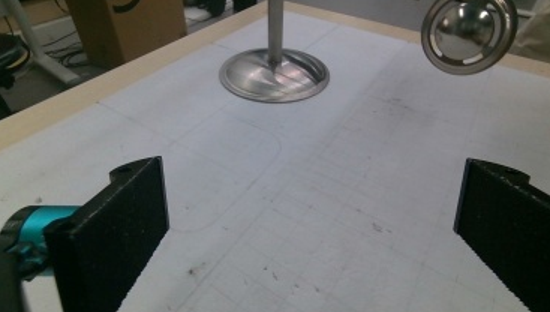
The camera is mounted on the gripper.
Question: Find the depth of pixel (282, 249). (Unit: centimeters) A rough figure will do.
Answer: 25

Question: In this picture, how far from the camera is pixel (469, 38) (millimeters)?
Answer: 321

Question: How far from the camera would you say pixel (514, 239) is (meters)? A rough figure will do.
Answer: 0.07

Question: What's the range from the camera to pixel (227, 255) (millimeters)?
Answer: 243

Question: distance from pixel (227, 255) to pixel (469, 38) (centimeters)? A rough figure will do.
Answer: 31

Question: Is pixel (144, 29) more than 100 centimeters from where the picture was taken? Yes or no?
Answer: yes

